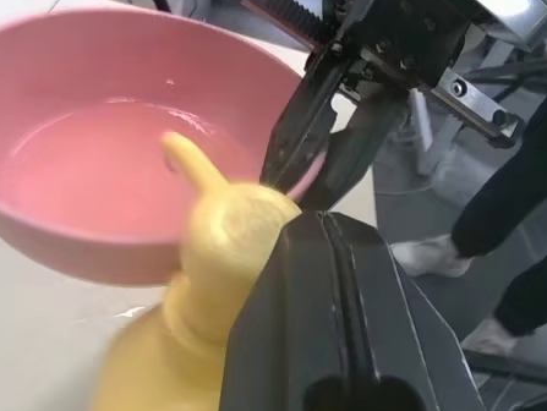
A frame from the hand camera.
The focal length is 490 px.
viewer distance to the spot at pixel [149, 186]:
20.9 cm
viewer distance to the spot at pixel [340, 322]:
6.4 cm
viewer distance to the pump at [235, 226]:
10.6 cm
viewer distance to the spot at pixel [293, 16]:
16.4 cm
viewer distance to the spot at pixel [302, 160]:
16.3 cm
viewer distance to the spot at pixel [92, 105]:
23.1 cm
